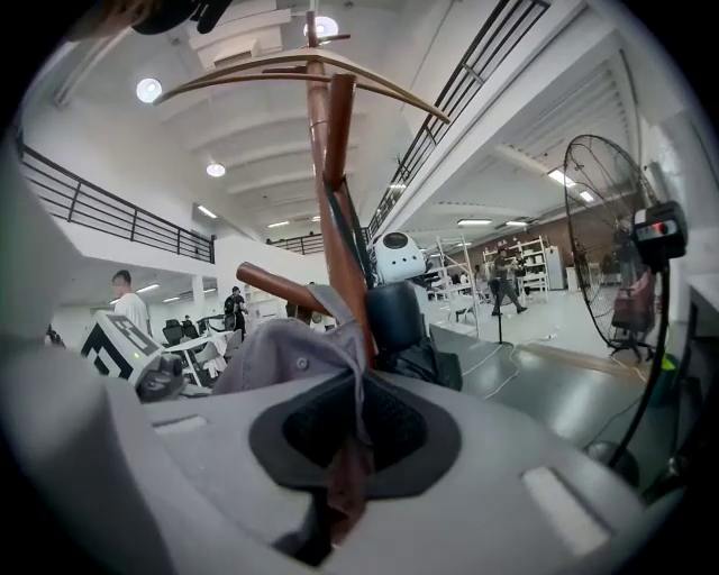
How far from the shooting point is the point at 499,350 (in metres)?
1.719

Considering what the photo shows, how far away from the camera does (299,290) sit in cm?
13.0

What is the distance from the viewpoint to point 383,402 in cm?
8.1

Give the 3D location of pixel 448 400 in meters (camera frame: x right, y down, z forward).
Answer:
(0.041, 0.053, 0.066)

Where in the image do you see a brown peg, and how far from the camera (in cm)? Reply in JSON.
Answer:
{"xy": [281, 289], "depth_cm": 13.0}

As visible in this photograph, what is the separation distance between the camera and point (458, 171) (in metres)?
1.780

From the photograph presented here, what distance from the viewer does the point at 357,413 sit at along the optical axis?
0.309 feet

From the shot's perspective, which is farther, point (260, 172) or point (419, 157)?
point (260, 172)

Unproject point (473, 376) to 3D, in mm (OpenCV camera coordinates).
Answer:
(1113, 884, 1380)

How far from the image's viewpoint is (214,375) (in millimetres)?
1562

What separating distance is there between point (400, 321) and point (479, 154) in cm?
244.3

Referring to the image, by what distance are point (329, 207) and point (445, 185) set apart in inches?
111.84

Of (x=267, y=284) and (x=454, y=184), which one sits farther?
(x=454, y=184)

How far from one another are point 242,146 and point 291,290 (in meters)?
5.832

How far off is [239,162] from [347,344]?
247.25 inches

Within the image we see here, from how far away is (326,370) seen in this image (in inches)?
4.20

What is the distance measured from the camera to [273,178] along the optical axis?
4.758 metres

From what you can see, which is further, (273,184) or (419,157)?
(273,184)

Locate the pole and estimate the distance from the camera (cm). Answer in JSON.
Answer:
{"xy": [336, 256], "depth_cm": 12.9}
